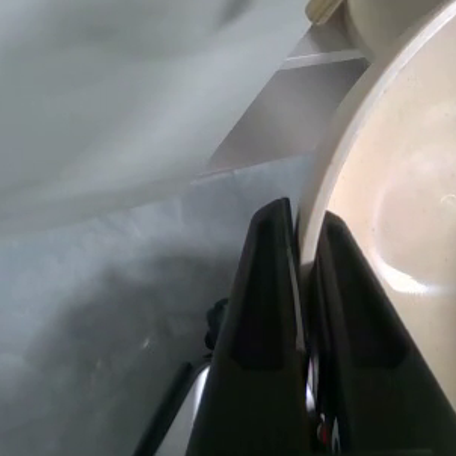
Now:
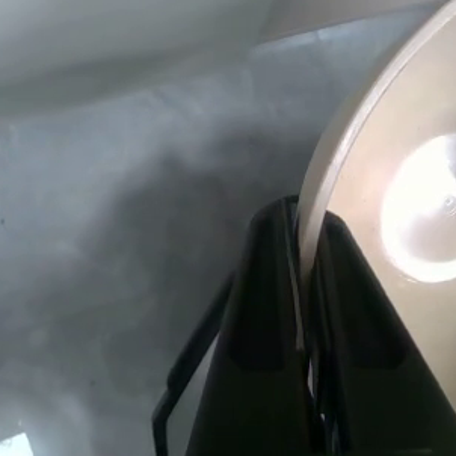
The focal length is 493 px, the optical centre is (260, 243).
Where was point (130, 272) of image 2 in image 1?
[75, 381]
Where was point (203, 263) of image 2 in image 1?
[143, 367]
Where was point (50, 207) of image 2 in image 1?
out of view
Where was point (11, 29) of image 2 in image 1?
[44, 177]
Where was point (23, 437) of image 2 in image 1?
out of view
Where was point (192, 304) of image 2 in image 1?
[134, 407]
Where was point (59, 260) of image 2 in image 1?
[5, 374]
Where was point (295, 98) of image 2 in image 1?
[218, 221]
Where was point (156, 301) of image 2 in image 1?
[99, 407]
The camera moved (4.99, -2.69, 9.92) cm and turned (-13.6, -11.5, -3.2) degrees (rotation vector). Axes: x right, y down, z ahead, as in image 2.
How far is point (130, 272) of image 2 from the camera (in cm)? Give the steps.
Match in image 1: (75, 381)
Lens distortion: small
Without the rotation = (75, 381) rotated by (13.6, 11.5, 3.2) degrees = (182, 249)
Shift in x = 182 - 130 = 52 px
Pixels from centre = 182 - 260 = -78 px
Depth = (focal length * move right - pixels from centre * move ahead) / shift = (493 * 4.99 - (-78) * 9.92) / 52 = (2460.07 - (-773.76)) / 52 = 3233.83 / 52 = 62.2 cm
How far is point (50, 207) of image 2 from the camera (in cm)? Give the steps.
Match in image 1: out of view, so can't triangulate
Estimated depth ≈ 59.9 cm
